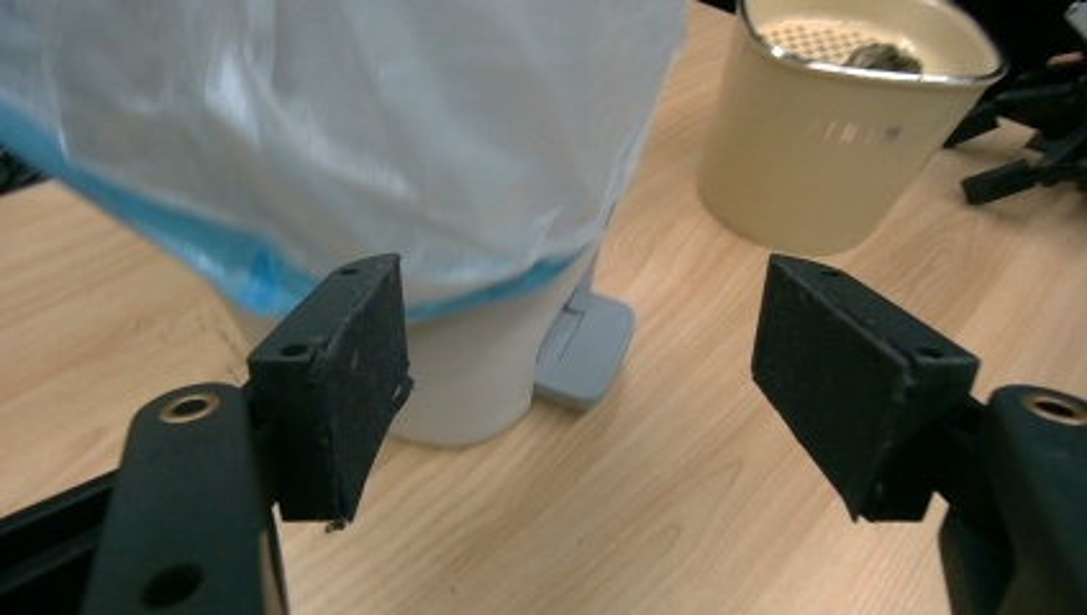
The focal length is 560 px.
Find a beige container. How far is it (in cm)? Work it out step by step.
Position in the image: (829, 131)
Edge pixels: (721, 93), (940, 145)
Span in the image = √((940 - 721)² + (145 - 93)²) = 225 px
Actual span ≈ 13.0 cm
Depth = focal length · actual span / span in the image = 560 · 13.0 / 225 = 32.4 cm
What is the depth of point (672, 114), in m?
0.499
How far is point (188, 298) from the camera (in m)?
0.340
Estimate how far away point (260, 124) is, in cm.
12.2
